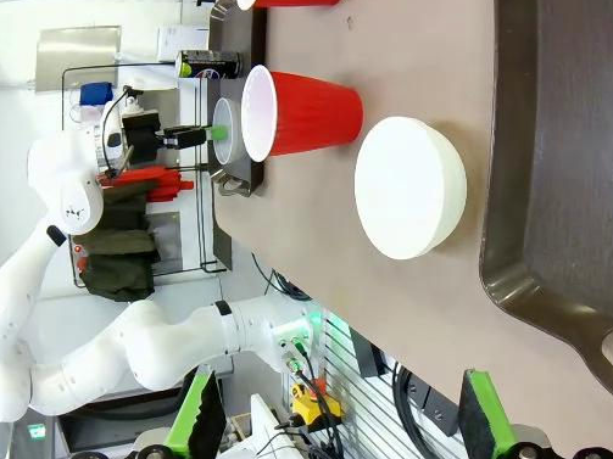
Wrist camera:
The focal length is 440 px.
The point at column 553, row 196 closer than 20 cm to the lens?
Nope
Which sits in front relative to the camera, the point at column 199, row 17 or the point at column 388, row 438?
The point at column 388, row 438
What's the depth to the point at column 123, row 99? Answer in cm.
68.1 cm
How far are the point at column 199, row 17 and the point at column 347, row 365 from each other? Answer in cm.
371.4 cm
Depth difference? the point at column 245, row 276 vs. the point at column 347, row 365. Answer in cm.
308.6 cm
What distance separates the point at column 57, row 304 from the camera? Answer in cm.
369.0 cm
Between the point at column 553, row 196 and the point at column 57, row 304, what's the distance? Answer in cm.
431.5 cm
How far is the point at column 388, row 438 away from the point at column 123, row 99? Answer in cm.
74.5 cm
